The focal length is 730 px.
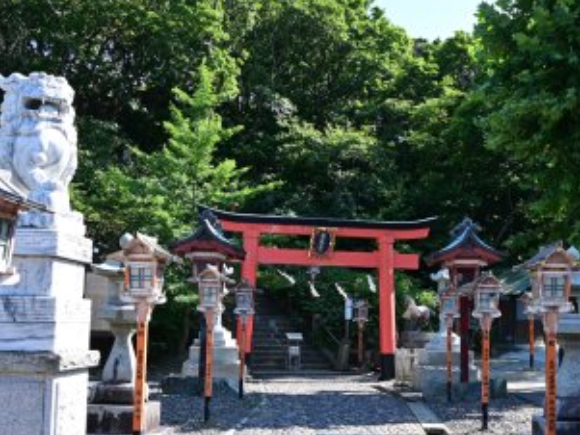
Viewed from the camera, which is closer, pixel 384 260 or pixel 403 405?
pixel 403 405

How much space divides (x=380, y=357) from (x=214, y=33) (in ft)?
51.1

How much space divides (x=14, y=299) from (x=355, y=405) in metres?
10.7

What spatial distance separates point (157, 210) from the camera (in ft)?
75.2

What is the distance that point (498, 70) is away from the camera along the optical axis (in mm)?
14840

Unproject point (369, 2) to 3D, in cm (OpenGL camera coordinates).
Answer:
(414, 1110, -3882)

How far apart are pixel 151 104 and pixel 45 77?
26297mm

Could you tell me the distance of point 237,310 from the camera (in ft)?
57.6

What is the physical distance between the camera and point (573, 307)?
30.2 feet

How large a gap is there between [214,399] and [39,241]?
34.3ft

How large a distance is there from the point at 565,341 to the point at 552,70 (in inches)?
247

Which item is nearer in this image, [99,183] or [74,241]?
[74,241]

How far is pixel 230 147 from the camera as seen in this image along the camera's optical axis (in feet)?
105

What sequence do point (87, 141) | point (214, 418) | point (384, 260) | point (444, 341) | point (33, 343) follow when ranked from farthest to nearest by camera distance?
point (87, 141)
point (384, 260)
point (444, 341)
point (214, 418)
point (33, 343)

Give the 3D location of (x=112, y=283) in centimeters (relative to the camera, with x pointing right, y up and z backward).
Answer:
(-300, -114, -1259)

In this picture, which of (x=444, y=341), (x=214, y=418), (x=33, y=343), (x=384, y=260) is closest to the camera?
(x=33, y=343)

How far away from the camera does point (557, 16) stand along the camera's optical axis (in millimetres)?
13394

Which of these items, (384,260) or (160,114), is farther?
(160,114)

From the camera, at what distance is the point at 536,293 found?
828 cm

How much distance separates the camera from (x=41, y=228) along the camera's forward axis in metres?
6.21

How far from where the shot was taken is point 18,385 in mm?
5857

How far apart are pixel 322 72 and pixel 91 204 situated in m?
15.1

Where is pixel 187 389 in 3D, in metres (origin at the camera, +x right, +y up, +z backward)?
(-2.37, -4.01, -16.96)
